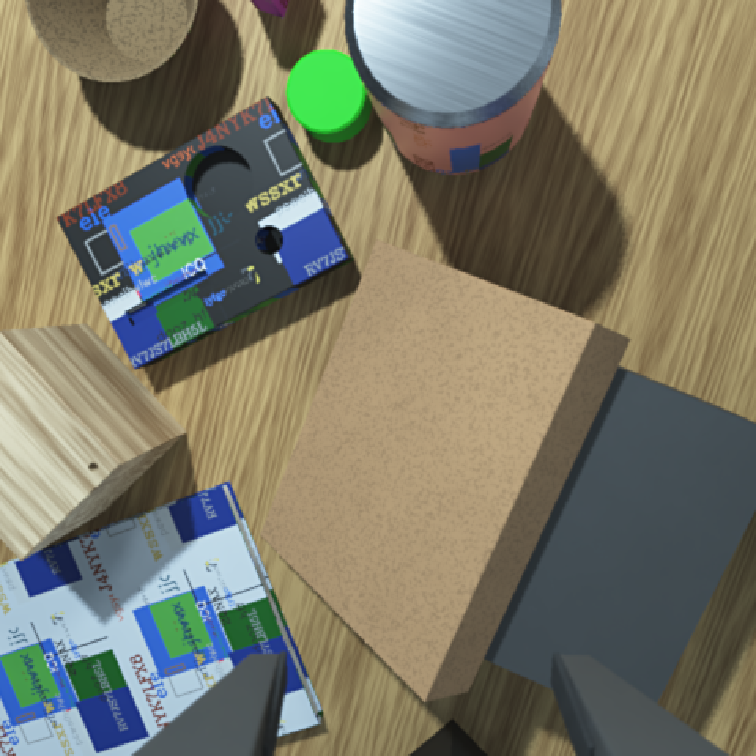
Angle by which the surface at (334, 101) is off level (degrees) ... 0°
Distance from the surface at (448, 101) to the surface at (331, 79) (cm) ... 10.8 centimeters
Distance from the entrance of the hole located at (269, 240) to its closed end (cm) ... 1.7 centimeters
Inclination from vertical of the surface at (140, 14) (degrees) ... 90°
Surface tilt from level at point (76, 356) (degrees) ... 90°
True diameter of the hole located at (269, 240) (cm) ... 1.4 centimeters
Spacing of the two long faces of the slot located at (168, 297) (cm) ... 0.8 centimeters
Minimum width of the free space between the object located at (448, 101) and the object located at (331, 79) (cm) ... 0.4 centimeters
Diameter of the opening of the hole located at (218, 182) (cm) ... 3.5 centimeters
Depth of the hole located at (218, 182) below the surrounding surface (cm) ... 1.0 centimeters
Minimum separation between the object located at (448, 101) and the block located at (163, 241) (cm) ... 4.2 centimeters
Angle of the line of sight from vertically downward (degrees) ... 10°
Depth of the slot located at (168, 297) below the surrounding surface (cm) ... 0.4 centimeters
